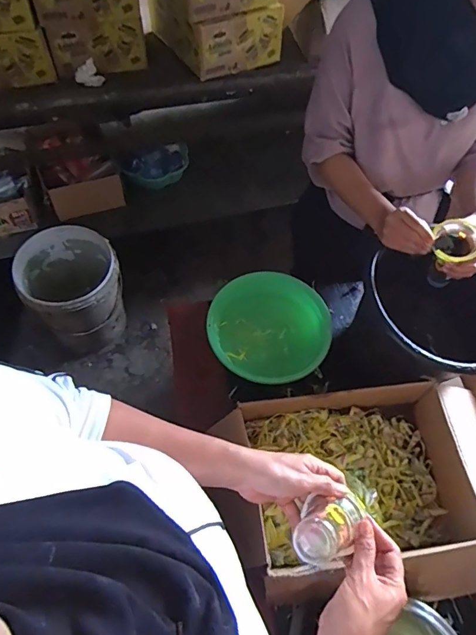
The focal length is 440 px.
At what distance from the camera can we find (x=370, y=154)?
0.820 m

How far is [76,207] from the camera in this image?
147.7 centimetres

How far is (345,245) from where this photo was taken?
3.534ft

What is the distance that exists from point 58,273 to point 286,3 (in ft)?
3.496

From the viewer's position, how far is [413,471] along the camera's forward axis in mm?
776

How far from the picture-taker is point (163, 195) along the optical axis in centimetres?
158.6

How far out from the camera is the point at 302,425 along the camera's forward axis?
2.579ft

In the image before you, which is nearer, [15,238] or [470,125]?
[470,125]

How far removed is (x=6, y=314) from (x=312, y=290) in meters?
1.128

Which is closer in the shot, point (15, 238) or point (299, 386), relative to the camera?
point (299, 386)

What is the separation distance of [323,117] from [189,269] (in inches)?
39.37

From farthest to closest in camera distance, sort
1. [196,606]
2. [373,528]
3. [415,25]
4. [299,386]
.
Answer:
[299,386]
[415,25]
[373,528]
[196,606]

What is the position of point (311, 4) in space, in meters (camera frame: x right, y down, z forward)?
(0.188, -0.800, 1.144)

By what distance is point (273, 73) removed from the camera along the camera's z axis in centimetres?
120.8

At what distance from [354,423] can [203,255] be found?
3.502ft

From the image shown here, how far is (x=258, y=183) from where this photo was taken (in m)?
1.609

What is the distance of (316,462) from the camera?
504 millimetres

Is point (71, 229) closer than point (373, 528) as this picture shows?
No

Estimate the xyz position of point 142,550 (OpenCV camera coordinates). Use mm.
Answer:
(-58, 141, 262)

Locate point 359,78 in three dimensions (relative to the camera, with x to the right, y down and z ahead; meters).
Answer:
(0.200, -0.392, 0.735)

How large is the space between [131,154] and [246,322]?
2.787 feet

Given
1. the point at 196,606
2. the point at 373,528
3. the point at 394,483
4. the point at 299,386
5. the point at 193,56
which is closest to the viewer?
the point at 196,606

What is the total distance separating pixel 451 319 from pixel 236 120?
0.917 metres
